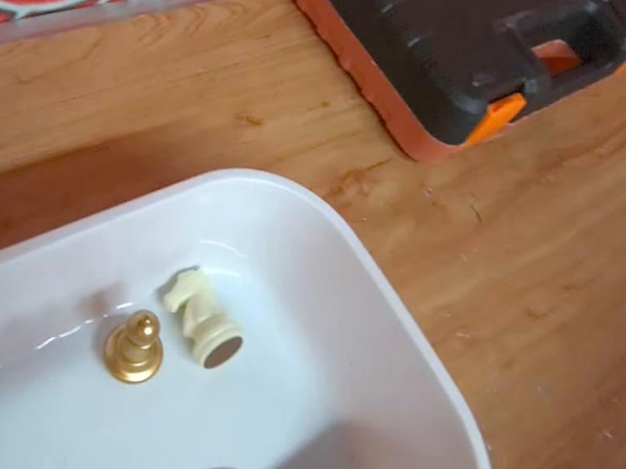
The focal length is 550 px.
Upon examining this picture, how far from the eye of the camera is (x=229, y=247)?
25.4cm

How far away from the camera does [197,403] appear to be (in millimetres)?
236

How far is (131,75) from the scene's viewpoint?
0.991ft

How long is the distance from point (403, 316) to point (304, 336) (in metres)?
0.06

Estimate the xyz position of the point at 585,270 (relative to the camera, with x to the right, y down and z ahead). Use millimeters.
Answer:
(166, 21, 387)

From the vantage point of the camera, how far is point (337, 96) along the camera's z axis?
0.37 metres

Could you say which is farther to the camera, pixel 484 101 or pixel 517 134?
pixel 517 134

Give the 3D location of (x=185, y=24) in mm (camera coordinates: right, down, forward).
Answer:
(-81, -124, 339)

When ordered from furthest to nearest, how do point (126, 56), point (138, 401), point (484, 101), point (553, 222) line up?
1. point (553, 222)
2. point (484, 101)
3. point (126, 56)
4. point (138, 401)

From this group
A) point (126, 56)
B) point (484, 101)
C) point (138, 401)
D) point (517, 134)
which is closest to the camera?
point (138, 401)

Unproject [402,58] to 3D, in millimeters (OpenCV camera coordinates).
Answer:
(49, -97, 340)

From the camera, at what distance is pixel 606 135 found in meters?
0.47

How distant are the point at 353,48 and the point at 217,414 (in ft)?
0.76

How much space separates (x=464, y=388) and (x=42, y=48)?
0.28m

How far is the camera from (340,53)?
1.222ft

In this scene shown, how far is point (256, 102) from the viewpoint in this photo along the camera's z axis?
33.5 cm

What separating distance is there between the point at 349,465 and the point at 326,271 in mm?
82

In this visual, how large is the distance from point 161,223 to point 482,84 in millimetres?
210

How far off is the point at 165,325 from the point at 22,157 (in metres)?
0.11

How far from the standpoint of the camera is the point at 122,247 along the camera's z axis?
0.21 metres

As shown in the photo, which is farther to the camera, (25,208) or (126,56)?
(126,56)

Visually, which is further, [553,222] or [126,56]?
[553,222]

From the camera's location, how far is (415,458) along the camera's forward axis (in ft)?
0.77
